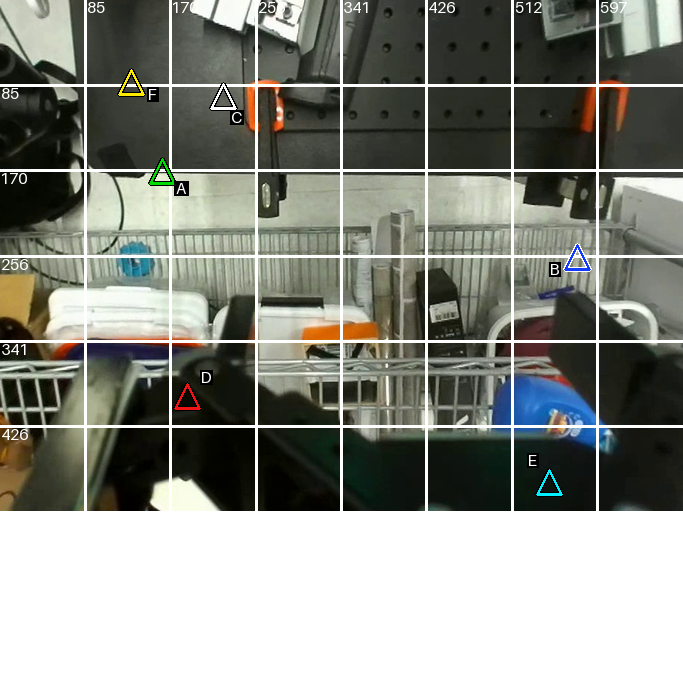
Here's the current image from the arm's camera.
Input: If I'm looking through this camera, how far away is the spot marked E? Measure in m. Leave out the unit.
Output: 0.088
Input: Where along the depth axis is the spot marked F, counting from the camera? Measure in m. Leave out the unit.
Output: 0.447
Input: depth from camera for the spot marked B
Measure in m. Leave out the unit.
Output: 1.208
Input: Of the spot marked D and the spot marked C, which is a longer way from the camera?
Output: spot marked C
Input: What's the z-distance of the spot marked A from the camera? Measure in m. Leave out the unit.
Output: 0.466
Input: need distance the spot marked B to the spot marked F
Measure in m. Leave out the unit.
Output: 1.034
